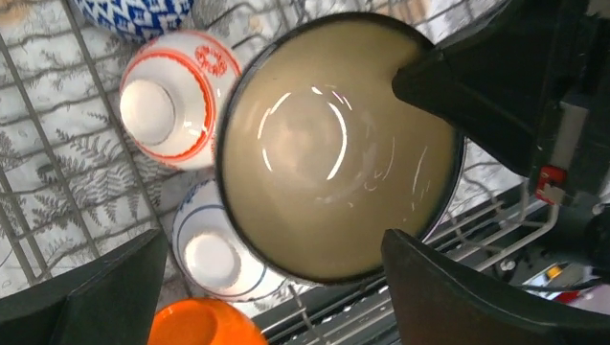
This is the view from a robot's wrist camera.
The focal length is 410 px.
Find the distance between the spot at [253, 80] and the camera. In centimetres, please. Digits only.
17.6
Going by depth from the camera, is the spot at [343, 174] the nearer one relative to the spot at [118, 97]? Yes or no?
yes
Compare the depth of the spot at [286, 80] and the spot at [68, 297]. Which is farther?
spot at [286, 80]
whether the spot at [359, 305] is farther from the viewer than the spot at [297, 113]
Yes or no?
yes
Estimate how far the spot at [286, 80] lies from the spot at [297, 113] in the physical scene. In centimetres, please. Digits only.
2.3
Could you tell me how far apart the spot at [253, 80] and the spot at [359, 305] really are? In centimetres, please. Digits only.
33.1
